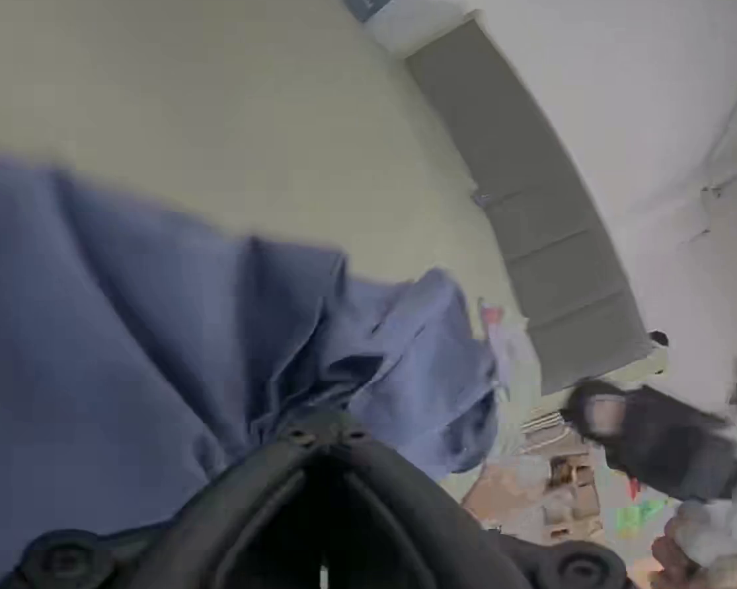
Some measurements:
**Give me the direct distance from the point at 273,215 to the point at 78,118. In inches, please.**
About 5.1 in

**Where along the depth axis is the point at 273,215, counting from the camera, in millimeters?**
About 225 mm

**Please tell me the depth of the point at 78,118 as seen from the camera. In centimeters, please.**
About 11.9 cm

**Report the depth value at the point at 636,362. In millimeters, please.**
About 717 mm

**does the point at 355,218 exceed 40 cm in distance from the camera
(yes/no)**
No

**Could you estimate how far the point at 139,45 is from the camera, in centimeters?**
About 15.6 cm

